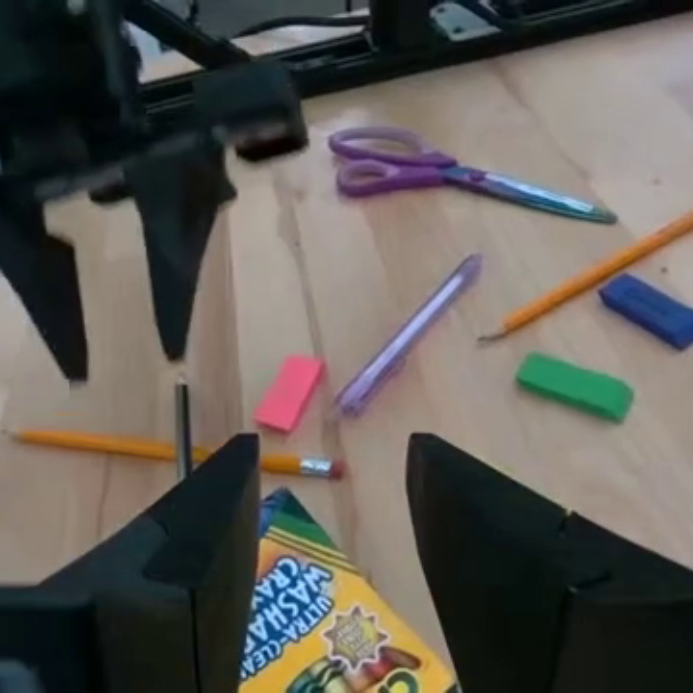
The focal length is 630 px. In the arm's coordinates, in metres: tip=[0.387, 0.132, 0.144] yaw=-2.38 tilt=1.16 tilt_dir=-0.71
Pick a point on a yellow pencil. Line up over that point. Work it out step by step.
Yellow pencil: at (153, 453)
Spot straight below the gripper: (395, 683)
Gap right in the picture ~ -0.106 m
Gap up in the picture ~ 0.118 m
Picture right, in the arm's axes = (cos(yaw), sin(yaw)) = (cos(-2.38), sin(-2.38)) = (-0.724, -0.690)
Picture up, in the arm's axes = (-sin(yaw), cos(yaw)) = (0.690, -0.724)
Move = gap right * picture right + gap up * picture up = -0.106 * (-0.724, -0.690) + 0.118 * (0.690, -0.724) = (0.158, -0.012) m
Goal = tip + move = (0.387, 0.132) + (0.158, -0.012) = (0.545, 0.120) m
Distance to move = sqrt(0.158**2 + (-0.012)**2) = 0.158 m
Lined up to begin with (within 0.02 m)? 0.158 >= 0.02, so no
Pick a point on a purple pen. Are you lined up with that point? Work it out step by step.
Purple pen: at (410, 332)
Spot straight below the gripper: (395, 683)
Gap right in the picture ~ 0.030 m
Gap up in the picture ~ 0.175 m
Picture right, in the arm's axes = (cos(yaw), sin(yaw)) = (cos(-2.38), sin(-2.38)) = (-0.724, -0.690)
Picture up, in the arm's axes = (-sin(yaw), cos(yaw)) = (0.690, -0.724)
Move = gap right * picture right + gap up * picture up = 0.030 * (-0.724, -0.690) + 0.175 * (0.690, -0.724) = (0.099, -0.147) m
Goal = tip + move = (0.387, 0.132) + (0.099, -0.147) = (0.486, -0.015) m
Distance to move = sqrt(0.099**2 + (-0.147)**2) = 0.177 m
Lined up (within 0.02 m)? 0.177 >= 0.02, so no
